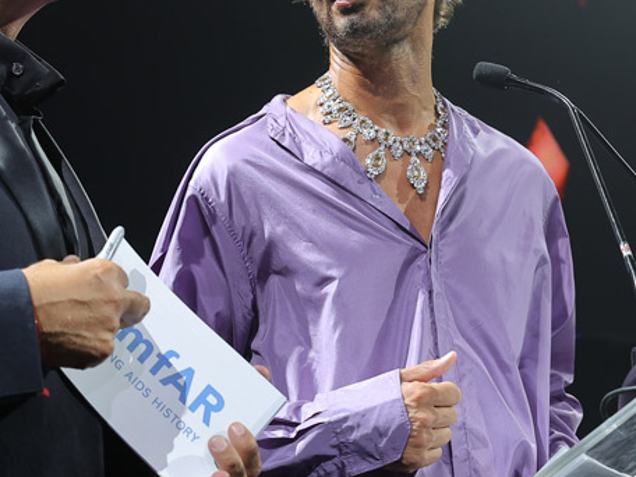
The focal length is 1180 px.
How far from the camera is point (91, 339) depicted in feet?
3.90

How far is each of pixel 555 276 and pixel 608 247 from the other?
1470mm

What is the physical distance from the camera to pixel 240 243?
6.94 ft

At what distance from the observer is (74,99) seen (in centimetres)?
319

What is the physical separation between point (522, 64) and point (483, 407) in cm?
183

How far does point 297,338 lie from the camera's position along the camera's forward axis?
204cm

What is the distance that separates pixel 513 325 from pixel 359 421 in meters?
0.47

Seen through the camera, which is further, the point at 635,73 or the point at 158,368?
the point at 635,73

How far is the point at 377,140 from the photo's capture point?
226 centimetres

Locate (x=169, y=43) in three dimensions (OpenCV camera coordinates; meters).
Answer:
(-0.42, -0.55, 3.29)

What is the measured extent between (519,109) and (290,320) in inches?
73.0

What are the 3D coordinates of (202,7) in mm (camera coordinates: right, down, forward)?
(-326, -656, 3319)

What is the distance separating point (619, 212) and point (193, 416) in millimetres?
2692

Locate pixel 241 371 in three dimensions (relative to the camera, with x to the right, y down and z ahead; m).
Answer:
(-0.09, 0.15, 1.39)

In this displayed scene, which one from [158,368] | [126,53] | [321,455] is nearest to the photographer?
[158,368]

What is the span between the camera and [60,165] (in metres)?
1.61

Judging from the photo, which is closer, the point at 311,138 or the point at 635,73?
the point at 311,138

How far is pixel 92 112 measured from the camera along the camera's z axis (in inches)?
127

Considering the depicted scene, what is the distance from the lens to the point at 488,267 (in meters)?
2.14

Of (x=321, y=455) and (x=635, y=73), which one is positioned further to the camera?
(x=635, y=73)

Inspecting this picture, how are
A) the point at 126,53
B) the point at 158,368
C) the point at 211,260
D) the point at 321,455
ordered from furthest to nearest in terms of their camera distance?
the point at 126,53, the point at 211,260, the point at 321,455, the point at 158,368

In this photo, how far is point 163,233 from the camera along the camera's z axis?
7.20 ft

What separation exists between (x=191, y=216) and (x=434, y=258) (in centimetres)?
44
